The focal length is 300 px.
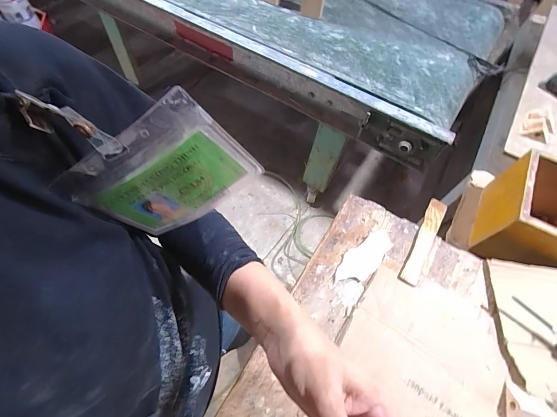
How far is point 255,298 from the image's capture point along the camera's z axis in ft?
0.945

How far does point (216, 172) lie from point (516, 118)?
3.271 ft

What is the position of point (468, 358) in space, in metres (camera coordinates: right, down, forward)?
(0.319, 0.253, 0.550)

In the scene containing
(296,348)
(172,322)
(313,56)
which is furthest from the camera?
(313,56)

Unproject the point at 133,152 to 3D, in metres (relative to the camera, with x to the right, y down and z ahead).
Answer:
(-0.078, -0.030, 0.157)

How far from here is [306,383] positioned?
219 millimetres

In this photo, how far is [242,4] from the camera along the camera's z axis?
4.007ft

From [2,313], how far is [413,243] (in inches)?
25.35

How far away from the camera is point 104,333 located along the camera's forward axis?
0.614 ft

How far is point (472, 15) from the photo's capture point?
1.172m

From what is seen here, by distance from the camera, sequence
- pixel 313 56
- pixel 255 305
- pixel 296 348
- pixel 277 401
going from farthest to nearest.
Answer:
pixel 313 56
pixel 277 401
pixel 255 305
pixel 296 348

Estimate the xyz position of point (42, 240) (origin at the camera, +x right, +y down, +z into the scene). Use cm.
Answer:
(-13.0, 1.7, 16.0)

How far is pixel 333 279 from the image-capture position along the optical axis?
60.6 centimetres

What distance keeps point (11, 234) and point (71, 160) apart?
0.156 feet

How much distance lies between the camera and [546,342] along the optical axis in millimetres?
565

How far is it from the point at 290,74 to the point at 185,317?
97.9cm

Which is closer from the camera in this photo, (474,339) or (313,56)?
(474,339)

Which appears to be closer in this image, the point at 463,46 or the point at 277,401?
the point at 277,401

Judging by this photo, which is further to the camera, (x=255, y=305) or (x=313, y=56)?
(x=313, y=56)

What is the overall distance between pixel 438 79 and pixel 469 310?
2.608 ft

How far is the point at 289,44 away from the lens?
111.3 cm

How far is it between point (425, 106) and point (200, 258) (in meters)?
0.935

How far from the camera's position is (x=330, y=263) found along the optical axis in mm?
617
